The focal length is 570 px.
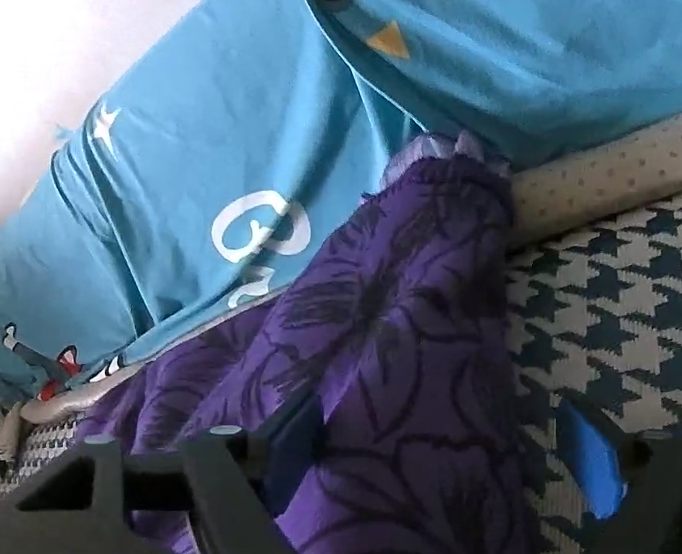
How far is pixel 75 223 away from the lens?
41.0 cm

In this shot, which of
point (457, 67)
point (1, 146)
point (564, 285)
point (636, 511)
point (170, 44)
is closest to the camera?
point (636, 511)

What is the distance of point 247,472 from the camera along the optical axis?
9.0cm

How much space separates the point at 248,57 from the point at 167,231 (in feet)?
0.455

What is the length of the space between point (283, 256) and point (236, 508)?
251mm

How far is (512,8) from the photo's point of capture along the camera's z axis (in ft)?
0.656

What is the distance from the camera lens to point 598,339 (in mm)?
160

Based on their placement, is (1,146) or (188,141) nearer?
(188,141)

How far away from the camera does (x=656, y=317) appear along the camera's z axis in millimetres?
150

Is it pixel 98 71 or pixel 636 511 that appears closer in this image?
pixel 636 511

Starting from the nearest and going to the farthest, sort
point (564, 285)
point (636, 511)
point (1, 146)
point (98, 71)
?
point (636, 511), point (564, 285), point (98, 71), point (1, 146)

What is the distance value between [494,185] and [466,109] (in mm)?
40

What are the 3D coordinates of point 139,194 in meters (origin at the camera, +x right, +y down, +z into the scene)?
(-0.134, -0.053, 0.362)

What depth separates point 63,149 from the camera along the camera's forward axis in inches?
15.51

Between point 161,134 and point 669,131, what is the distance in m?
0.271

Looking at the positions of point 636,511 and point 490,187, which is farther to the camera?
point 490,187

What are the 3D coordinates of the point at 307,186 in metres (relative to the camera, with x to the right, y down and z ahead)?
(-0.018, -0.046, 0.296)

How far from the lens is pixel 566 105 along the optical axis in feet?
0.678

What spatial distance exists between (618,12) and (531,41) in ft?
0.120

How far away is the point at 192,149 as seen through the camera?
1.054 feet

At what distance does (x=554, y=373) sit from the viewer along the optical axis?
0.539ft

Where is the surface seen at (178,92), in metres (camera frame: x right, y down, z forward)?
(-0.095, -0.102, 0.306)

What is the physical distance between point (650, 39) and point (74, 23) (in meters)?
0.425
